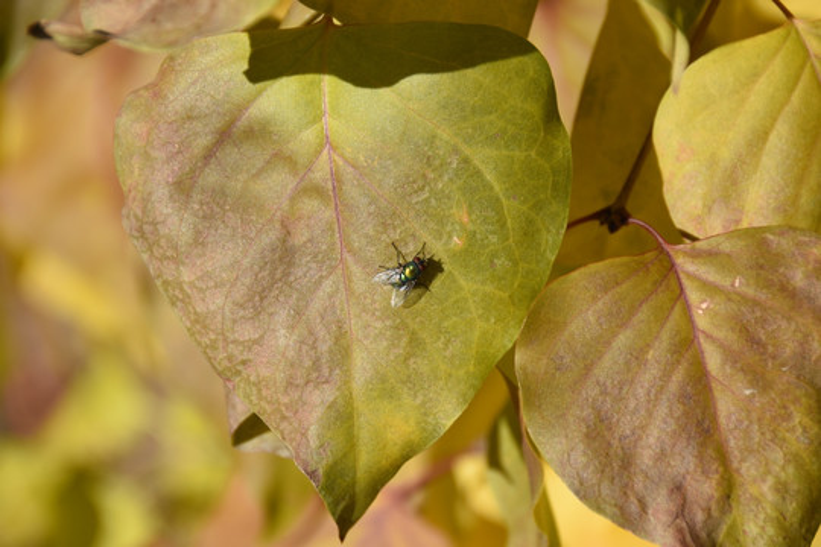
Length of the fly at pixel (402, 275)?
Approximately 1.0 centimetres
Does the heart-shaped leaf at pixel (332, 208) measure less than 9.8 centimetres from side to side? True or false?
True
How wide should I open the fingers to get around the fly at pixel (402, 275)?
Approximately 0.7 centimetres
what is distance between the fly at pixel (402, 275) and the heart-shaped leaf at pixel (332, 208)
Approximately 1.5 centimetres
